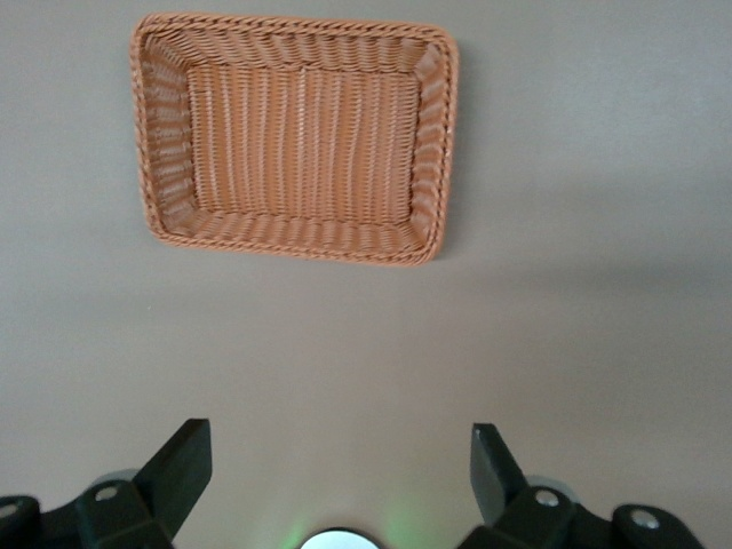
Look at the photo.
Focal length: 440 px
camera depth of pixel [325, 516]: 68.3 centimeters
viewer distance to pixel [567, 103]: 49.2 centimeters
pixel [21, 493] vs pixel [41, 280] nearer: pixel [41, 280]
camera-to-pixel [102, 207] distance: 57.8 centimeters
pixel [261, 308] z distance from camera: 59.6 centimeters
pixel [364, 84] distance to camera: 50.2 centimeters
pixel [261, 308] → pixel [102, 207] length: 24.6 centimeters
